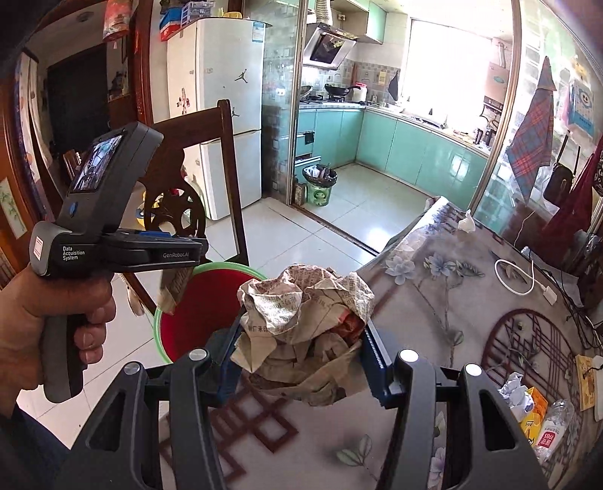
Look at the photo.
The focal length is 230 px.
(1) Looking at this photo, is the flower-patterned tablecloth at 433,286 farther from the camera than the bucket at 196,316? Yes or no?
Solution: no
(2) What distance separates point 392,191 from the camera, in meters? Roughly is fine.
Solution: approximately 2.28 meters
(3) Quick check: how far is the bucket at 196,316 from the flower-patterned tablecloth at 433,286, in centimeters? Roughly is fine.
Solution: approximately 48 centimeters
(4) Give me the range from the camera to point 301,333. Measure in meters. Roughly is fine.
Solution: approximately 0.09 meters
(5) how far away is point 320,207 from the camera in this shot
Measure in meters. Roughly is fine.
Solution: approximately 1.89 meters
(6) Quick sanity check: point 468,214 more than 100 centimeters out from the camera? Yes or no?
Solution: no
